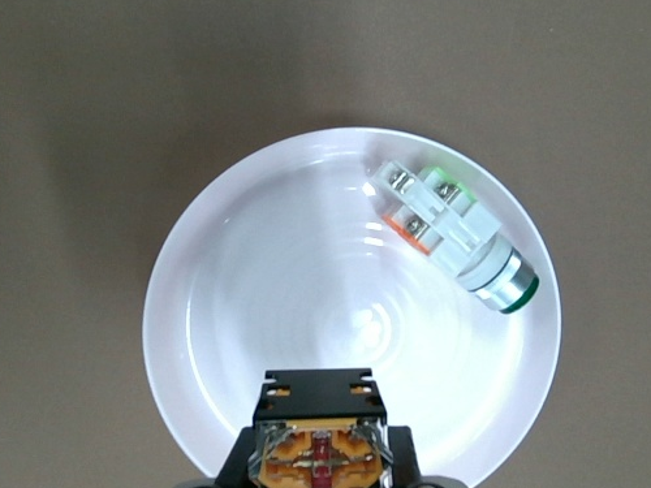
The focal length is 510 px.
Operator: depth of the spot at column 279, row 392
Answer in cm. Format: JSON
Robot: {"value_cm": 14.2}
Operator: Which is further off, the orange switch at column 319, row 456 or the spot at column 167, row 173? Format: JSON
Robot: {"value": "spot at column 167, row 173"}
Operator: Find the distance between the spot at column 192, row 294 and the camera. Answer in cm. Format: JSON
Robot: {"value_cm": 22.5}
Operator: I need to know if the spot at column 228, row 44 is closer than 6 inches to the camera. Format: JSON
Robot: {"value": false}
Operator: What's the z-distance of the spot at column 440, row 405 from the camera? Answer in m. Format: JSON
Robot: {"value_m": 0.237}
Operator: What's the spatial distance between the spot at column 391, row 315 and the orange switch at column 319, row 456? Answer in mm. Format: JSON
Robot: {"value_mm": 111}
